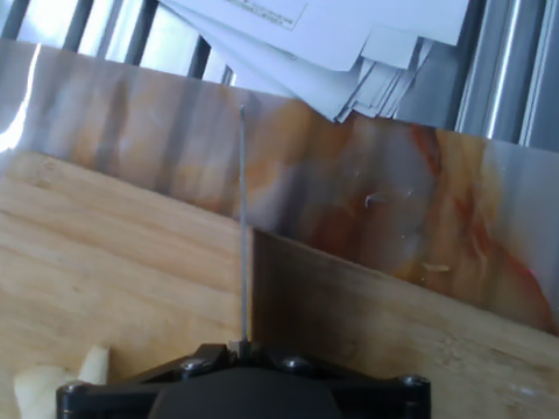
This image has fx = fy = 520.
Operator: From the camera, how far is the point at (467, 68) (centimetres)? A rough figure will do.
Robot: Approx. 33 cm
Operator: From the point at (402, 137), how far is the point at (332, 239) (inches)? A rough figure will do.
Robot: Approx. 3 in
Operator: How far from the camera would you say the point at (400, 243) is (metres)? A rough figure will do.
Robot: Approx. 0.32 m
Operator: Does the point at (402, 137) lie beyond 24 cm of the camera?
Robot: Yes
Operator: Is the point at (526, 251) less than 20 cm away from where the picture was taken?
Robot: No
